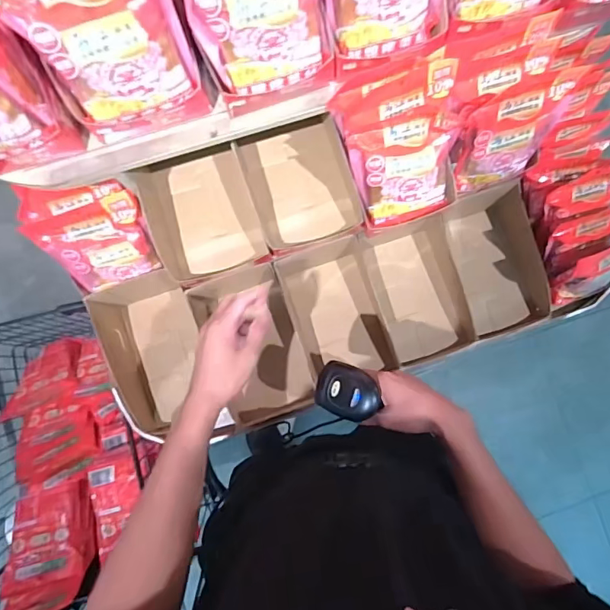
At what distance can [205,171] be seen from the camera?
0.787 metres

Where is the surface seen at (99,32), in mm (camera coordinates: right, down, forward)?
(-201, -272, 488)

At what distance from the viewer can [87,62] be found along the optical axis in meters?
0.507

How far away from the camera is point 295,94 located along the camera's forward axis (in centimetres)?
61.0

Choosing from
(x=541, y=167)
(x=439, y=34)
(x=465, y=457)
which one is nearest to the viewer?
(x=465, y=457)

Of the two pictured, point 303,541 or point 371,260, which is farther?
point 371,260

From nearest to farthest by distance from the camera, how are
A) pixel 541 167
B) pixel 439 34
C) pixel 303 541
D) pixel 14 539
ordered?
1. pixel 303 541
2. pixel 439 34
3. pixel 541 167
4. pixel 14 539

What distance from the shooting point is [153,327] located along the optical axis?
898 mm

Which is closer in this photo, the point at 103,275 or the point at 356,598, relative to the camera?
the point at 356,598

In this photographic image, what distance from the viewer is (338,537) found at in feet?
1.312

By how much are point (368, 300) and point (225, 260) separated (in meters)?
0.285

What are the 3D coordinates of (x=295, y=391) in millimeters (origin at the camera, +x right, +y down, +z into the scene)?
(-13, 165, 881)

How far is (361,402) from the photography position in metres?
0.601

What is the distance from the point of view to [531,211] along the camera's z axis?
0.813 m

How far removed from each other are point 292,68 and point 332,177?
21.7cm

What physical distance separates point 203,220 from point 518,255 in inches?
22.76

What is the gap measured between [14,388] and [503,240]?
110.7 centimetres

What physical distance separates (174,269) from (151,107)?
0.829 feet

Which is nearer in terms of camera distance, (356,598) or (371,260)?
(356,598)

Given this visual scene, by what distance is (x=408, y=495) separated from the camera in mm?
515

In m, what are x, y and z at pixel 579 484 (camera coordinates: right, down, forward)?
(0.978, 0.638, 1.519)

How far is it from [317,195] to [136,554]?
1.814 ft

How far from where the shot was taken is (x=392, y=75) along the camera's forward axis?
58.8cm
